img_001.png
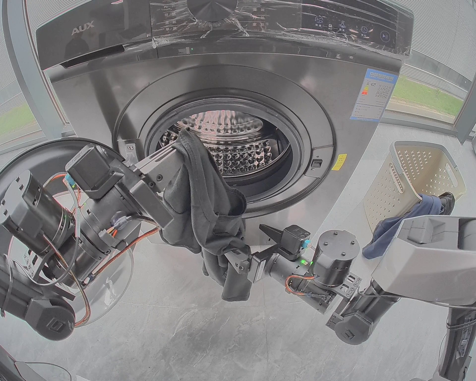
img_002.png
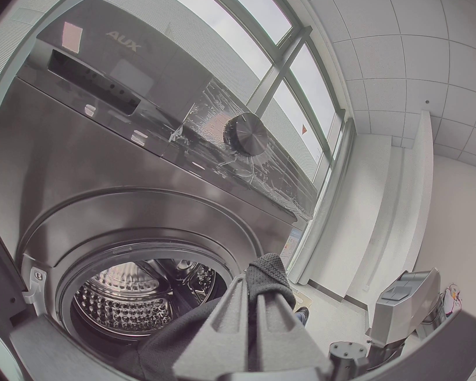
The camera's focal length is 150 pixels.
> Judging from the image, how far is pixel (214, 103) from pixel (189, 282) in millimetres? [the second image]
Roughly 602 mm
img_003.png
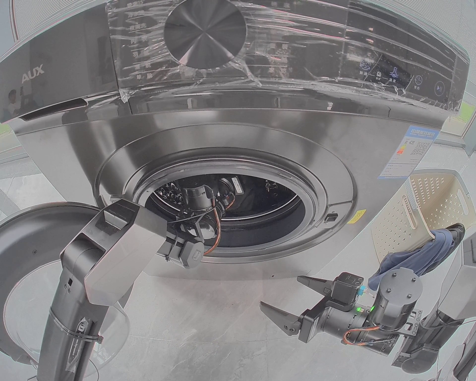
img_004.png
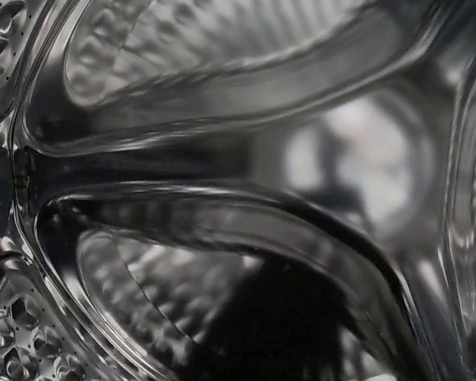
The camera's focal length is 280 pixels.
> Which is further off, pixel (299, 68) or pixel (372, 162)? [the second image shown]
Pixel (372, 162)
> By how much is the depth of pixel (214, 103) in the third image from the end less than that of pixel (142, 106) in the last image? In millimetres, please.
30 mm
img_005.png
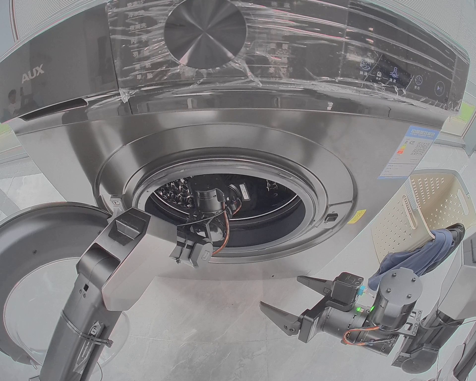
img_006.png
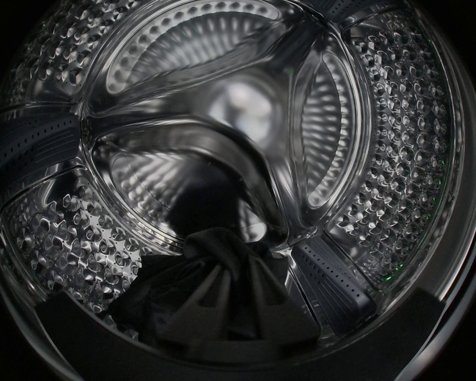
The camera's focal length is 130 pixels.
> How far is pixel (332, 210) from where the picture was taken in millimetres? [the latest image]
Roughly 217 mm
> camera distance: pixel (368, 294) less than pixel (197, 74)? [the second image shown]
No
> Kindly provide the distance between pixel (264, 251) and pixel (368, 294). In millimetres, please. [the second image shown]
Roughly 2697 mm
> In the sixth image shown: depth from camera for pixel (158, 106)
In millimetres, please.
Roughly 119 mm
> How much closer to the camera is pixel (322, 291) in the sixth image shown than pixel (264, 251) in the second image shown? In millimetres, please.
152 mm
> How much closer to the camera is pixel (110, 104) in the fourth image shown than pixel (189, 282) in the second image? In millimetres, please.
321 mm
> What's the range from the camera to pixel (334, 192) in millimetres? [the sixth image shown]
Roughly 213 mm
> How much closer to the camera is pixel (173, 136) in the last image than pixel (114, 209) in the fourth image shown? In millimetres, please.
59 mm
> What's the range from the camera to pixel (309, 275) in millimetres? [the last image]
Roughly 162 mm
